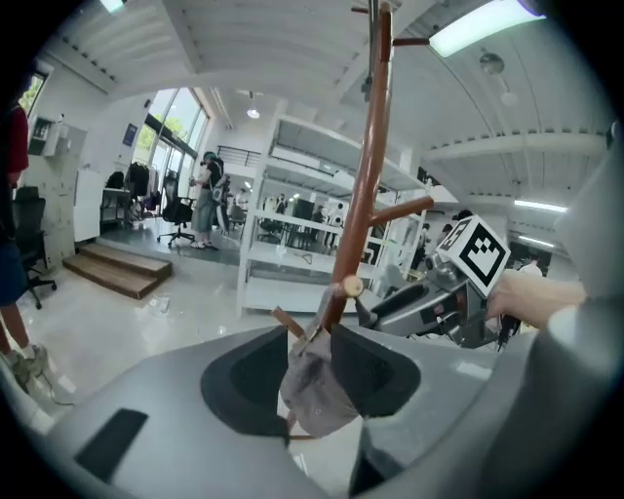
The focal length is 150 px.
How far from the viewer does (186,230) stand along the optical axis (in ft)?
7.559

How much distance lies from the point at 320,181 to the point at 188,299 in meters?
1.869

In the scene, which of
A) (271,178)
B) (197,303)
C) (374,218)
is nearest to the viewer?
(374,218)

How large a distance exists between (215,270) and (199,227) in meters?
0.747

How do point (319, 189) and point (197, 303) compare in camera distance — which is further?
point (319, 189)

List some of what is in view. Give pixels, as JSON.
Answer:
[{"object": "cap", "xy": [318, 385]}, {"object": "peg", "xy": [346, 287]}]

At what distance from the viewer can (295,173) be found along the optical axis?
1.276 metres

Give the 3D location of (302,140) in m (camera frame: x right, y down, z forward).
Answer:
(-0.105, -1.170, 1.352)

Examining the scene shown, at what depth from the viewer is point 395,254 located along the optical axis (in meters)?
2.286

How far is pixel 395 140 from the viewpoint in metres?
1.891

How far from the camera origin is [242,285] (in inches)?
49.15

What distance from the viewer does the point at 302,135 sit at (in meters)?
1.250

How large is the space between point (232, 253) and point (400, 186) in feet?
9.386

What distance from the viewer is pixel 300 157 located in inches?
246.79

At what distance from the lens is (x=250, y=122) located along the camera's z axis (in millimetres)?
5469

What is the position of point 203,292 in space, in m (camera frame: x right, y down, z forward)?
(-1.302, 0.503, 1.488)

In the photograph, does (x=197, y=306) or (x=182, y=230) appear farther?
(x=182, y=230)

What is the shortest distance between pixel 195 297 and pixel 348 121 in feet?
10.508
